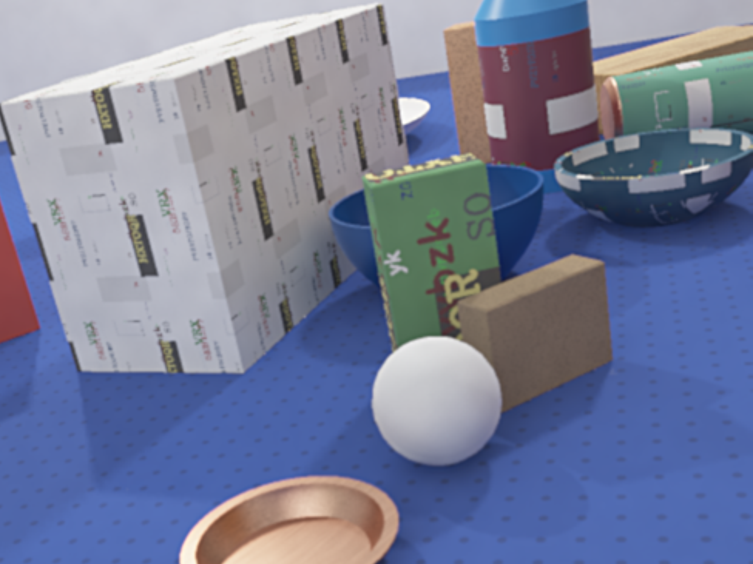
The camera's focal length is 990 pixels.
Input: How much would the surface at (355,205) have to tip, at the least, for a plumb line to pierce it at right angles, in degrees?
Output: Approx. 84 degrees.
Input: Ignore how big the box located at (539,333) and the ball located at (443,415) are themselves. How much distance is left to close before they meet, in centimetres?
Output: Approx. 1.2 cm.
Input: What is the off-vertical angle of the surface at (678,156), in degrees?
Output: Approx. 30 degrees.
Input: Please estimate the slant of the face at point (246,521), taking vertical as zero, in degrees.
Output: Approx. 37 degrees.
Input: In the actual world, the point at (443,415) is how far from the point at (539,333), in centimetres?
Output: Approx. 6.9 cm.
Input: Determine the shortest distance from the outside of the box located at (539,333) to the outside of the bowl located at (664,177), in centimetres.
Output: Approx. 13.0 cm.
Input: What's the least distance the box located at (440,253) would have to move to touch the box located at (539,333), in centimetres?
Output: Approx. 0.9 cm.
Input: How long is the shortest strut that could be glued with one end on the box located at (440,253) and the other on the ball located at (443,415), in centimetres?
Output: Approx. 3.5 cm.
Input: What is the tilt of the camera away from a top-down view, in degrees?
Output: Approx. 72 degrees.
